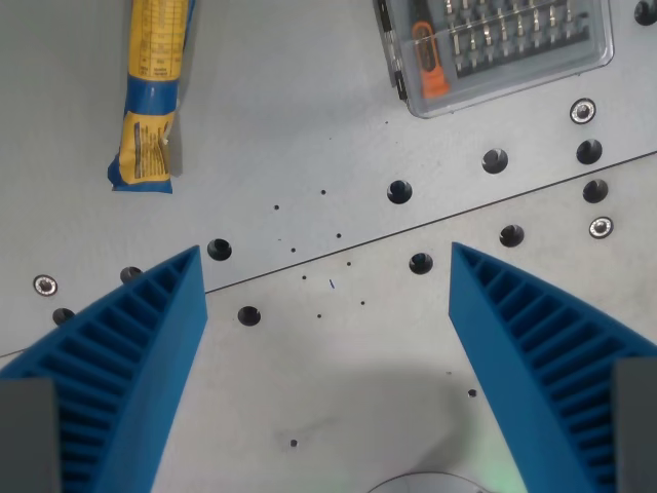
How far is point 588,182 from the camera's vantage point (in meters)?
0.456

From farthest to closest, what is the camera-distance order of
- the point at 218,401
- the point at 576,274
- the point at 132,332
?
1. the point at 218,401
2. the point at 576,274
3. the point at 132,332

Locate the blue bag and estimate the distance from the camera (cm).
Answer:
(154,92), 38.7 cm

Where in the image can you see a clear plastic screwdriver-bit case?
[493, 51]

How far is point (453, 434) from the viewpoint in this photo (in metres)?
0.553

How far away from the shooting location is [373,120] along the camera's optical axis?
0.431 metres

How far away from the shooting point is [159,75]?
0.382 metres

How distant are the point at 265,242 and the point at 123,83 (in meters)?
0.147

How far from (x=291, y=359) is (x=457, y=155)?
213mm

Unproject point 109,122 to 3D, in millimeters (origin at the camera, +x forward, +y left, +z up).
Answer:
(426, 151, 89)

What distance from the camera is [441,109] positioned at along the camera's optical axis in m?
0.408

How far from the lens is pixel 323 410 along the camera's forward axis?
53.8cm

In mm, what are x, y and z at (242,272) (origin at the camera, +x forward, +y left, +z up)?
(479, 69, -15)

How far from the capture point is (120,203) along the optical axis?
0.452 metres

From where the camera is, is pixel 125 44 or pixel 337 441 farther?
pixel 337 441

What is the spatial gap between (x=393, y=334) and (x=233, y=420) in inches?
6.32

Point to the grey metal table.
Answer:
(307,124)

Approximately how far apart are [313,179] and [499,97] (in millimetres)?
138

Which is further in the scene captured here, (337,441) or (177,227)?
(337,441)

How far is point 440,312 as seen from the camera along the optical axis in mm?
499
